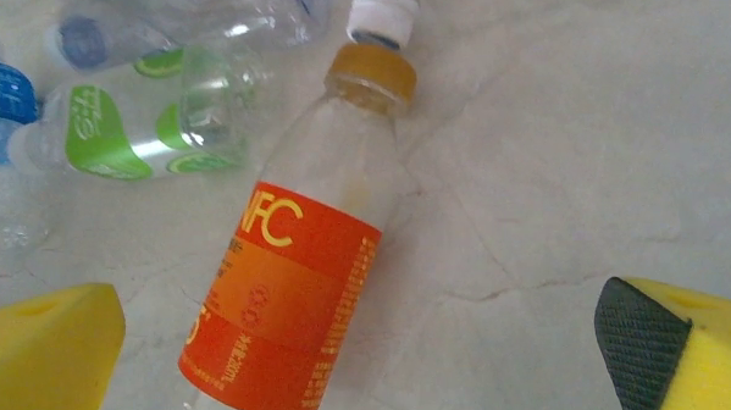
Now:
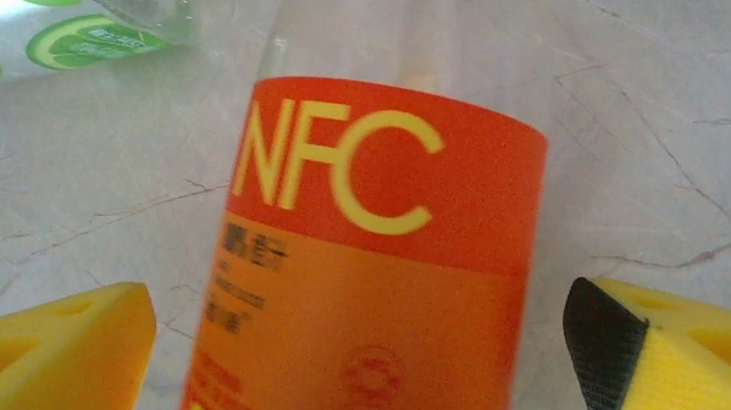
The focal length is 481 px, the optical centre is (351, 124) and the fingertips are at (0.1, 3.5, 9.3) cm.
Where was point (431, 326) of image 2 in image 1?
[283, 282]
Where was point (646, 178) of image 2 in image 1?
[466, 250]
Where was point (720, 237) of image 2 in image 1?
[501, 284]
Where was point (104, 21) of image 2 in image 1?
[202, 155]
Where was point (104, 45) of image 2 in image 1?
[201, 164]
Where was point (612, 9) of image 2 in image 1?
[456, 156]
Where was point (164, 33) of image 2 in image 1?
[230, 159]
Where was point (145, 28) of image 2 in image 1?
[221, 158]
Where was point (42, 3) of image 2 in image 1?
[176, 148]
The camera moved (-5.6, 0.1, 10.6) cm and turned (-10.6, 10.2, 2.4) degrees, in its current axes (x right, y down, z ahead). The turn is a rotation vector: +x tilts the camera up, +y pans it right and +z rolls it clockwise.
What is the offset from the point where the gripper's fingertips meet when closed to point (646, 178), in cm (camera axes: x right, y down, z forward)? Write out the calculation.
Same point in image 1: (466, 250)
Lens distortion: small
Without the rotation = (466, 250) rotated by (10.6, -10.2, -2.4) degrees = (379, 153)
Shift in x = 379 − 646 = -267 px
Pixels from centre = 379 − 351 = 28 px
Depth = (focal length × move right − pixels from centre × move ahead) ÷ shift = (481 × (-5.6) − 28 × 10.6) ÷ (-267) = (-2693.6 − 296.8) ÷ (-267) = -2990.4 ÷ (-267) = 11.2 cm
Right of the camera = (x − centre x) × depth ÷ focal length = (646 − 351) × 11.2 ÷ 481 = 6.9 cm
Down from the camera = (y − centre y) × depth ÷ focal length = (178 − 124) × 11.2 ÷ 481 = 1.3 cm
From the fingertips = (right, down, depth) − fingertips = (6.9, 1.3, 11.2) − (0.1, 3.5, 9.3) = (6.8, -2.2, 1.9) cm
Between the fingers? no
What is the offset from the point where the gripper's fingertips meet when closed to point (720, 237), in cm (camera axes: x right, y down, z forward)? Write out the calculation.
Same point in image 1: (501, 284)
Lens distortion: small
Without the rotation = (501, 284) rotated by (10.6, -10.2, -2.4) degrees = (411, 181)
Shift in x = 411 − 720 = -309 px
Pixels from centre = 411 − 351 = 60 px
Depth = (focal length × move right − pixels from centre × move ahead) ÷ shift = (481 × (-5.6) − 60 × 10.6) ÷ (-309) = (-2693.6 − 636) ÷ (-309) = -3329.6 ÷ (-309) = 10.8 cm
Right of the camera = (x − centre x) × depth ÷ focal length = (720 − 351) × 10.8 ÷ 481 = 8.3 cm
Down from the camera = (y − centre y) × depth ÷ focal length = (237 − 124) × 10.8 ÷ 481 = 2.5 cm
From the fingertips = (right, down, depth) − fingertips = (8.3, 2.5, 10.8) − (0.1, 3.5, 9.3) = (8.2, -1.0, 1.5) cm
Between the fingers? no
